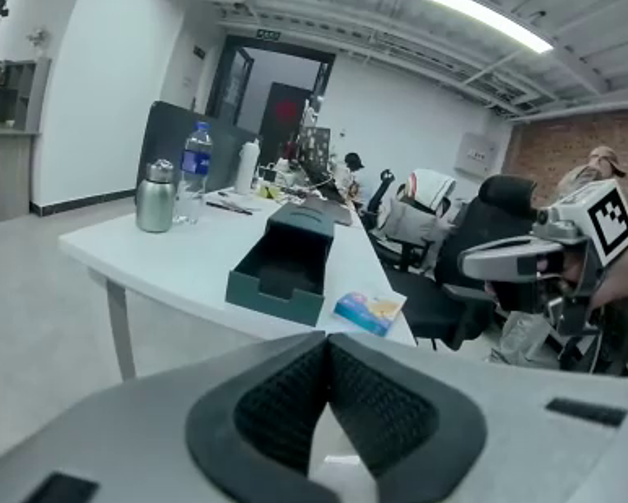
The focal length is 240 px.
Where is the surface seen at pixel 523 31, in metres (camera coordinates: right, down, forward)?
(1.673, -1.695, 1.088)

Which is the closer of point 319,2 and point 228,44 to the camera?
point 319,2

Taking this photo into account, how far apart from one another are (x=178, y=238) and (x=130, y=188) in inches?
118.25

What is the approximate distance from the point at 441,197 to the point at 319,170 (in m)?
1.17

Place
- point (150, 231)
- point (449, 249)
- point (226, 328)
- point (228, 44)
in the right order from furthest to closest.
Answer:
1. point (228, 44)
2. point (449, 249)
3. point (150, 231)
4. point (226, 328)

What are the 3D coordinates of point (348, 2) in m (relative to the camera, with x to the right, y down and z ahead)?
(0.368, -2.795, 1.926)

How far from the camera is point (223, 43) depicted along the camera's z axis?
3.08 metres

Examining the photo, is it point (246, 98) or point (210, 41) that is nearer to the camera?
point (210, 41)

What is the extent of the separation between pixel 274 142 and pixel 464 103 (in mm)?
3150

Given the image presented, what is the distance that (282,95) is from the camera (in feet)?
11.27

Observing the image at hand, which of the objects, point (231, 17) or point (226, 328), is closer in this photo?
point (226, 328)

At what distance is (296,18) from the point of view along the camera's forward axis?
2.54 meters

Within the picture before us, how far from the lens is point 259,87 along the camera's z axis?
344.9 cm

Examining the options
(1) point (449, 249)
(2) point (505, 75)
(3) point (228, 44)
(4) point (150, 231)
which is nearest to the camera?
(4) point (150, 231)

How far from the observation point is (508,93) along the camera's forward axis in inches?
96.99

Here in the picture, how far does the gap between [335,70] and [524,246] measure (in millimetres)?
4009

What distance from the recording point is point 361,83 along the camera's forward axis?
3.14m

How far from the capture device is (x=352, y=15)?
2.04m

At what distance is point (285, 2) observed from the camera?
6.606ft

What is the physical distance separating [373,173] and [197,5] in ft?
11.41

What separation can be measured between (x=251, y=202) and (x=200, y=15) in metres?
3.52

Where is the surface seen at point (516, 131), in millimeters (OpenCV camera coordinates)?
(3259, -1842, 2918)

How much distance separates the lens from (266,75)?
3372 millimetres
